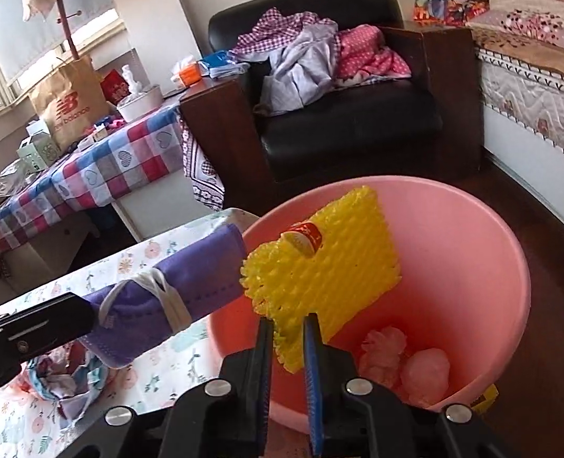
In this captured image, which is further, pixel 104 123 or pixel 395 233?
pixel 104 123

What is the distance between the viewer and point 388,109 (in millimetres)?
895

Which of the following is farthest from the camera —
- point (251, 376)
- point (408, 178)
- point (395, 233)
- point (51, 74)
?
point (51, 74)

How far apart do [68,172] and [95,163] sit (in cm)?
12.5

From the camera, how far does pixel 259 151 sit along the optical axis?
93.8cm

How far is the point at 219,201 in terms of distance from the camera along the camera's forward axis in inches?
39.62

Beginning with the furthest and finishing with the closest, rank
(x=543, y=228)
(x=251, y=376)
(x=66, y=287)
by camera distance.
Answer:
(x=543, y=228) > (x=66, y=287) > (x=251, y=376)

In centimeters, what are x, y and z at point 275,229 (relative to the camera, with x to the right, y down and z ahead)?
(-0.5, 0.0, 28.9)

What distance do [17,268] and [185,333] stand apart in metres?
1.53

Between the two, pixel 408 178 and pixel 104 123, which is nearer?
pixel 408 178

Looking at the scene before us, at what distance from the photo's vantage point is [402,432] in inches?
2.31

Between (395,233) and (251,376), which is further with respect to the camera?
(395,233)

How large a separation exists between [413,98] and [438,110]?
0.284 feet

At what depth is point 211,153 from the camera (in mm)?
933

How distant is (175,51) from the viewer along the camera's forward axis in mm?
1280

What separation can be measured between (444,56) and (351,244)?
951mm

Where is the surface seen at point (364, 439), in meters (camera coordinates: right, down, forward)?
(0.020, 0.050, 0.064)

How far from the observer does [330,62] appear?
94.5 centimetres

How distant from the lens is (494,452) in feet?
0.16

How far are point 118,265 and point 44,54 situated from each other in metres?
1.82

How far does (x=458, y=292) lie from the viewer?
26.9cm

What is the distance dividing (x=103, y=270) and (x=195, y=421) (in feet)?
1.26

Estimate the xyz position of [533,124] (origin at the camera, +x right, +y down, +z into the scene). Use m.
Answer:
(0.692, -0.298, 0.663)
